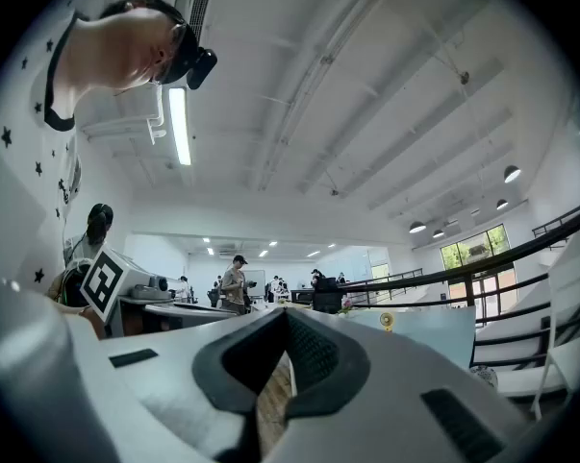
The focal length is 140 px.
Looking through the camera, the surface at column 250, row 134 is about 2.15 m away.
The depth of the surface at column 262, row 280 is 4.76 m.
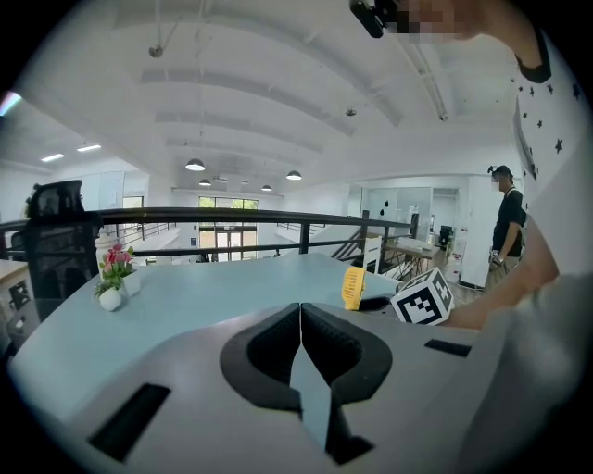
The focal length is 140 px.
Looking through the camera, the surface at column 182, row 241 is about 5.55 m away.
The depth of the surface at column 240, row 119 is 3.03 m.
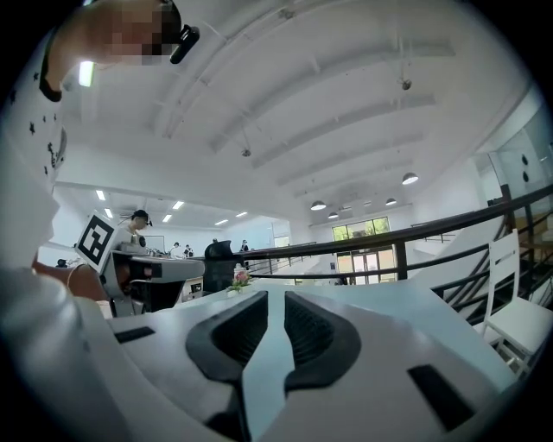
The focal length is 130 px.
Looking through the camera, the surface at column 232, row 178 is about 3.25 m away.
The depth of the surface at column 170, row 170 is 2.01 m.
